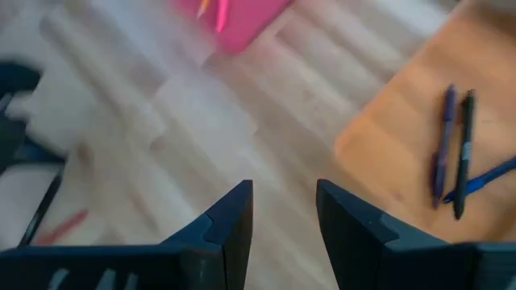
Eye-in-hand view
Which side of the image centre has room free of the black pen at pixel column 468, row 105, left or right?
left

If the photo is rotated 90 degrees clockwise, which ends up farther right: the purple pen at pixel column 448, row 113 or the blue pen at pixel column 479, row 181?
the purple pen

